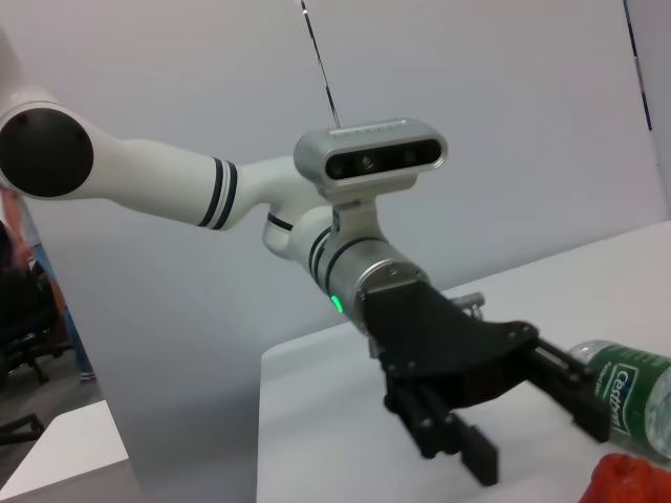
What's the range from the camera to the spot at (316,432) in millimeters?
579 millimetres
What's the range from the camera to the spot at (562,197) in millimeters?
885 millimetres
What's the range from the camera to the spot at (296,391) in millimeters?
690 millimetres
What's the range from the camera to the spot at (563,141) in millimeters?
871 millimetres
